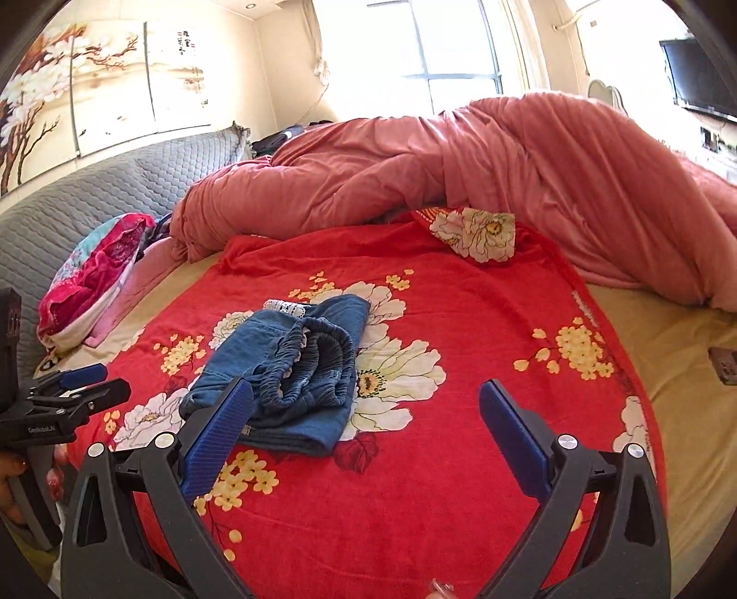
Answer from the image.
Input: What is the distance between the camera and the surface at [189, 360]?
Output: 39.0 centimeters
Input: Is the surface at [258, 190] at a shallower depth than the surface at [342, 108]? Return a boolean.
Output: true
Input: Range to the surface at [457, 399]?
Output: 25.2 centimeters
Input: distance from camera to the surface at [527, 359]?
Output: 26.6 centimeters
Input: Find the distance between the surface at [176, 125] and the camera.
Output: 129.0 centimeters
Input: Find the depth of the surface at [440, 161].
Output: 48.7 centimeters
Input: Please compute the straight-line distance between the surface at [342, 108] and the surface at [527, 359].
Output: 302.7 centimeters
